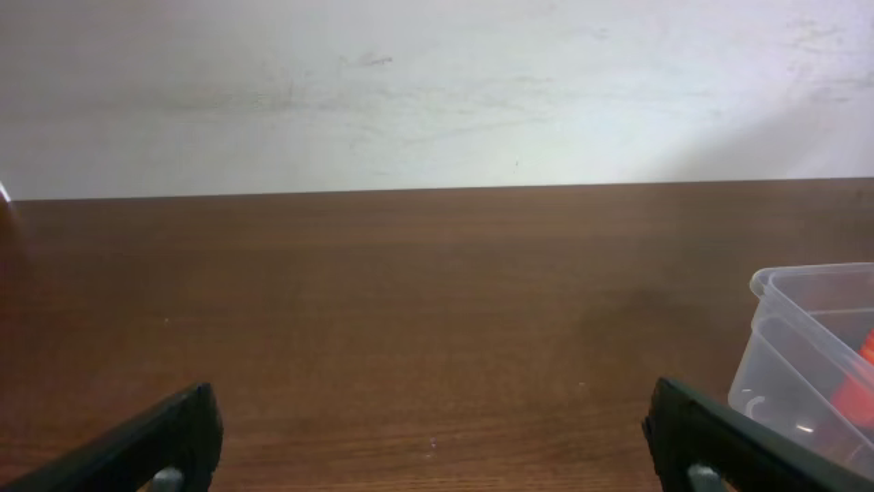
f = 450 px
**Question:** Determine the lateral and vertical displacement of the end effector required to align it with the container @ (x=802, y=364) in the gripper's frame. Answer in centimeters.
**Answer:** 19.6 cm right and 8.8 cm down.

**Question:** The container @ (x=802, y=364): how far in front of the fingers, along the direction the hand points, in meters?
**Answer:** About 0.114 m.

